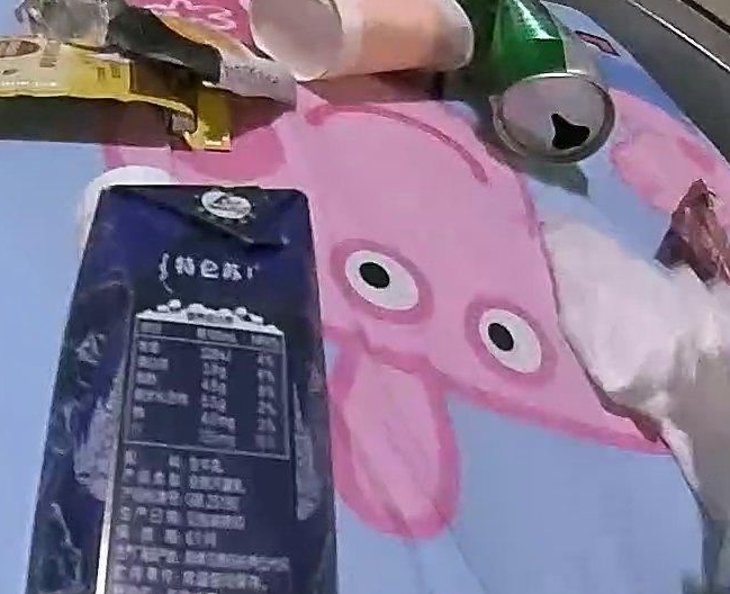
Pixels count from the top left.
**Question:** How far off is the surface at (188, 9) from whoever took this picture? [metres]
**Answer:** approximately 0.310 m

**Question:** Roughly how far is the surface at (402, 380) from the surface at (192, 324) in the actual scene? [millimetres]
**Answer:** approximately 90 mm

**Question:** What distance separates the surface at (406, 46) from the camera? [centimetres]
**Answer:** approximately 28.5 cm

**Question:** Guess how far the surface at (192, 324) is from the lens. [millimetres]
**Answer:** approximately 106 mm

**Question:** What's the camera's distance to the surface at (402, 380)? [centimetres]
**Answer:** approximately 18.6 cm

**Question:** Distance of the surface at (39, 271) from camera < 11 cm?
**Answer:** no

